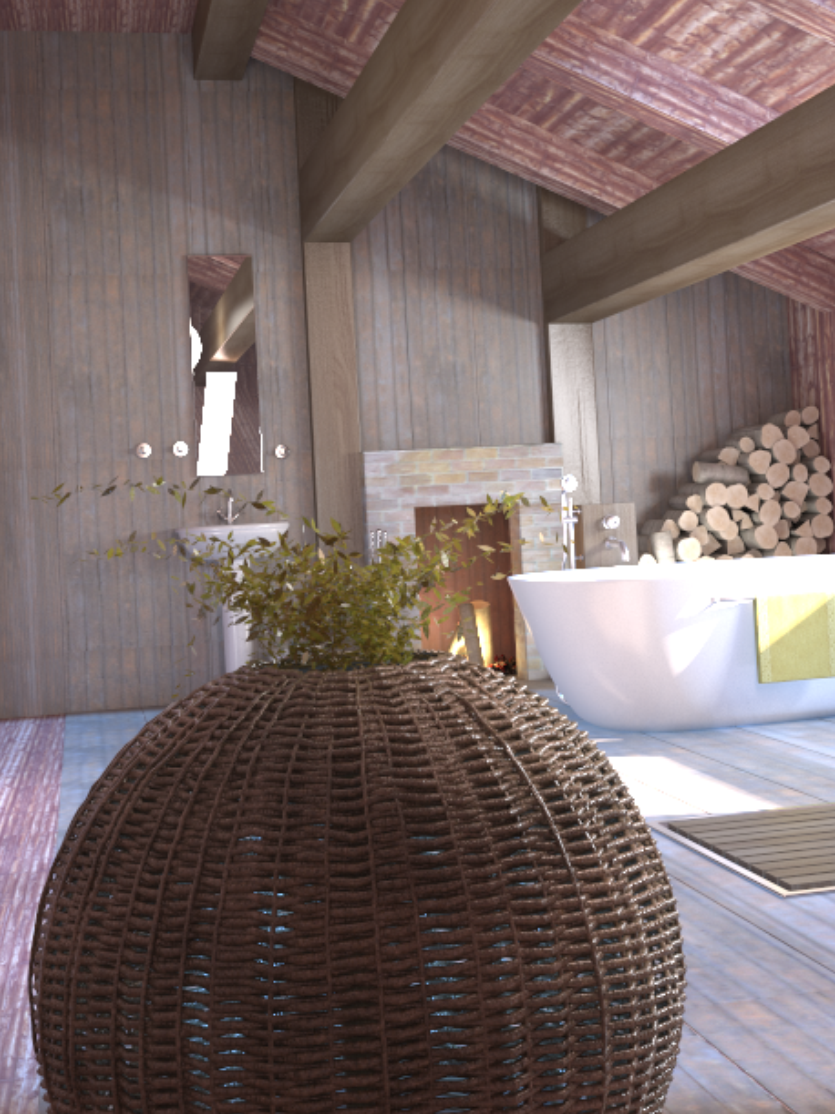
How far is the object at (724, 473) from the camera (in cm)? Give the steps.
Endpoints: (691, 471), (749, 475)
True size ≈ 32.7 cm
Size in pixels = √((749 − 691)² + (475 − 471)²) = 58 px
Focal length ≈ 1620 px
Depth = focal length × true size / size in pixels = 1620 × 32.7 / 58 = 913.3 cm
